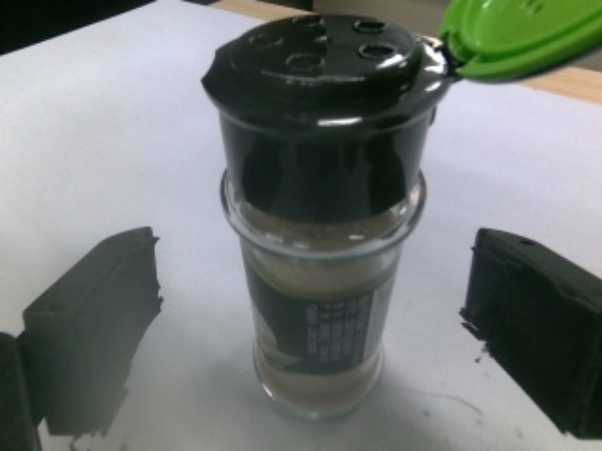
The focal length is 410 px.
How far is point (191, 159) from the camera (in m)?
0.229
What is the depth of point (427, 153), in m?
0.218
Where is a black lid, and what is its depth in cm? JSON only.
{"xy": [327, 83], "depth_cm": 5.4}
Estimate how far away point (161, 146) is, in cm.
24.2
